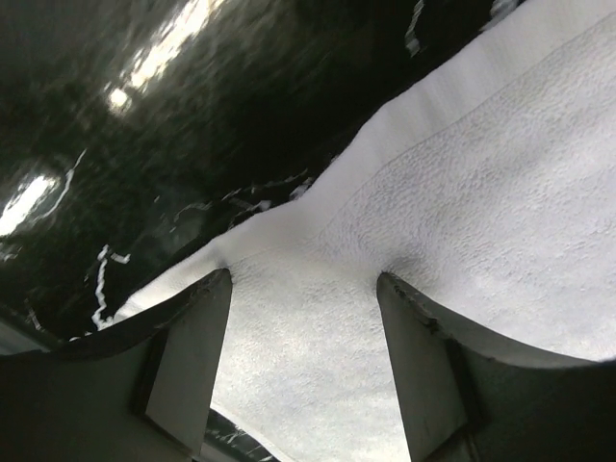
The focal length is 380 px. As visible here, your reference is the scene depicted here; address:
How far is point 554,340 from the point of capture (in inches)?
6.60

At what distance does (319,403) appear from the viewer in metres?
0.20

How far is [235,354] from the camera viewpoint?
175 mm

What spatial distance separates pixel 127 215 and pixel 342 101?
0.285 feet

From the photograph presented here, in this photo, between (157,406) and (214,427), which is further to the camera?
(214,427)

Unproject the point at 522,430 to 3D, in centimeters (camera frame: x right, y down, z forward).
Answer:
(3.2, 2.9, 5.5)

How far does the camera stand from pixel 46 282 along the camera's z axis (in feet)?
0.51

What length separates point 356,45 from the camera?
0.11 metres

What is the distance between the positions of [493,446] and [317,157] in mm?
91

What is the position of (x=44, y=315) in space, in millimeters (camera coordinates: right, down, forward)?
(-119, 36, 166)

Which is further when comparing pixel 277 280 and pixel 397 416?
pixel 397 416

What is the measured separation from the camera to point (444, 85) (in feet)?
0.36

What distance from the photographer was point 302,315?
162 mm

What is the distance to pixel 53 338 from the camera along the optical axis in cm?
17.5

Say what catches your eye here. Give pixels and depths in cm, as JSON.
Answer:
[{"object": "cloth", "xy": [462, 192], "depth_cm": 12.9}]

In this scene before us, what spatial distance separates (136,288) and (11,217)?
0.170ft

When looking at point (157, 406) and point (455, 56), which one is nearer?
point (157, 406)

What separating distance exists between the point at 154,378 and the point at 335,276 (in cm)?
8.4
